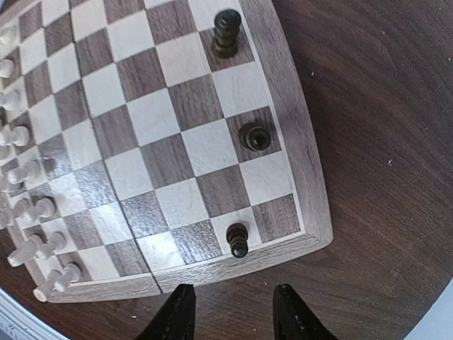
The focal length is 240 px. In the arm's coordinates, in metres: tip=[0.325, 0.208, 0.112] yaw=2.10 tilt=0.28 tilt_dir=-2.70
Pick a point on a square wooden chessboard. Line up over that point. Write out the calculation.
Square wooden chessboard: at (134, 113)
Where the gripper would land: (231, 247)
Offset right in the image ≈ -0.062 m
Offset up in the image ≈ 0.084 m
Image right, in the arm's axes = (cos(yaw), sin(yaw)) = (cos(2.10), sin(2.10)) = (-0.505, 0.863)
Image up, in the arm's axes = (-sin(yaw), cos(yaw)) = (-0.863, -0.505)
Move = offset right × image right + offset up × image up = -0.062 × (-0.505, 0.863) + 0.084 × (-0.863, -0.505) = (-0.041, -0.096) m
Target = tip + move = (0.325, 0.208) + (-0.041, -0.096) = (0.284, 0.112) m
Length of the move = √((-0.041)² + (-0.096)²) = 0.104 m
Lined up before the move (within 0.02 m)? 0.104 ≥ 0.02, so no
